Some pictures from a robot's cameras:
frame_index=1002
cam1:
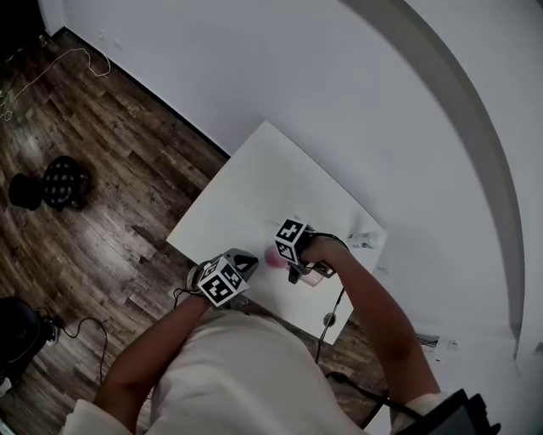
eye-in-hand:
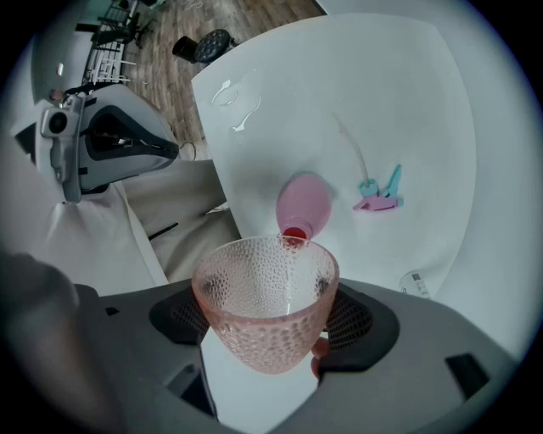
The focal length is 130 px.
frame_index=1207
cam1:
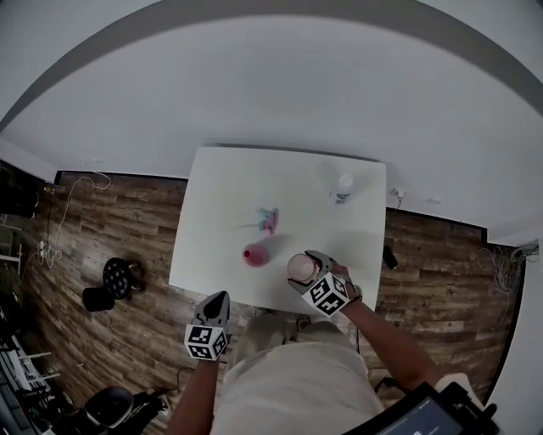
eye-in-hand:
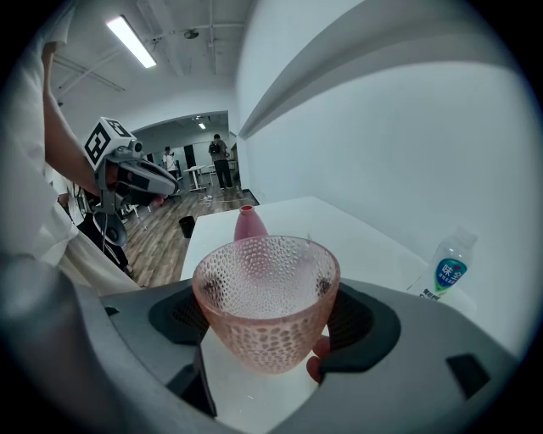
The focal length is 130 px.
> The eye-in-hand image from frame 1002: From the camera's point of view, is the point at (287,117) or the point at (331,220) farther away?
point at (331,220)
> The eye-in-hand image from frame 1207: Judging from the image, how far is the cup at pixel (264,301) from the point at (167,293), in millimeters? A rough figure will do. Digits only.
79
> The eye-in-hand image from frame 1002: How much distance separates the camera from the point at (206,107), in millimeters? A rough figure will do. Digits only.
221
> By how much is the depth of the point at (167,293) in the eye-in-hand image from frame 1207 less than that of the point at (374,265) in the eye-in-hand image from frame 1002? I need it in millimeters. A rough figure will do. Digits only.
199
